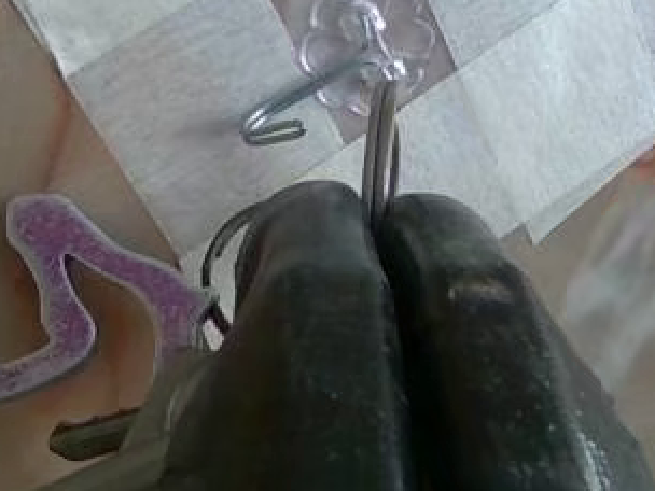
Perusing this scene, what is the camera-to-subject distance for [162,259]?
142 mm

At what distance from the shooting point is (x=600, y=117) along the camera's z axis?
0.158m

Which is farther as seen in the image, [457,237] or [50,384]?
[50,384]

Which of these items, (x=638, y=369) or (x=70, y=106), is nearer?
(x=70, y=106)

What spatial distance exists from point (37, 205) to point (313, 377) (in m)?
0.083

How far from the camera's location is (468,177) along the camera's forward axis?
15.4 centimetres

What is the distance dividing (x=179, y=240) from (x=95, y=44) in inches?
1.34

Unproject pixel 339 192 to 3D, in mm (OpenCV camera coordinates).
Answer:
(1, -6, 102)

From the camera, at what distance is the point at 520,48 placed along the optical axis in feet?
0.486

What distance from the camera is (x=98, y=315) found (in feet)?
0.467

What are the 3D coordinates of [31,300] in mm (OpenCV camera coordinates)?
(-46, 8, 134)

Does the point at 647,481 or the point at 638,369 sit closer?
the point at 647,481

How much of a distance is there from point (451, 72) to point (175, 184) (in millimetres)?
50

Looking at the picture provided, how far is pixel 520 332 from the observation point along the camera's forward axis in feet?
0.218

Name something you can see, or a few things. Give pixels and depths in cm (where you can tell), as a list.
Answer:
- ring (380, 134)
- clear flower-shaped hook (343, 65)
- purple shoe-shaped charm (26, 367): 13.6 cm

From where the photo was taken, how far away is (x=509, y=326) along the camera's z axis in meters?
0.067

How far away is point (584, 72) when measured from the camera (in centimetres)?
15.5

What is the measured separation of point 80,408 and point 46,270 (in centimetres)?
2.7
